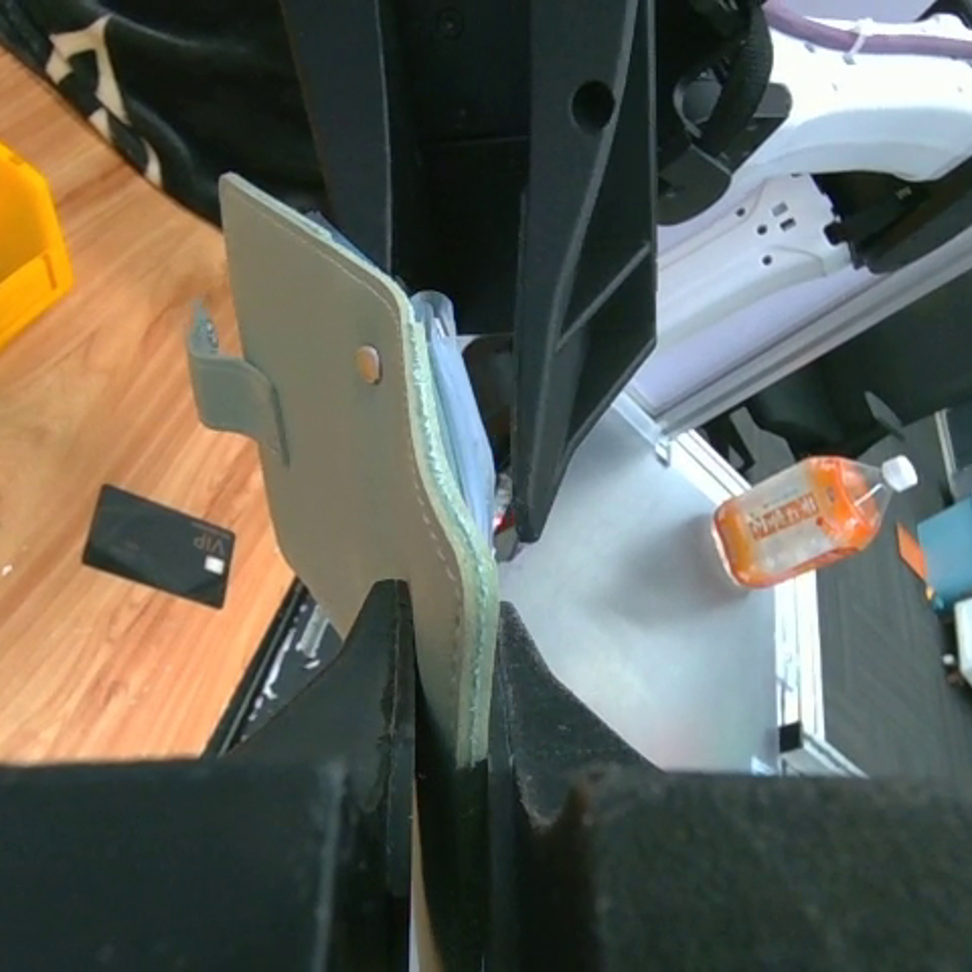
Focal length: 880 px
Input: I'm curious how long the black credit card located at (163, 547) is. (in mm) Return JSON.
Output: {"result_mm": 82}
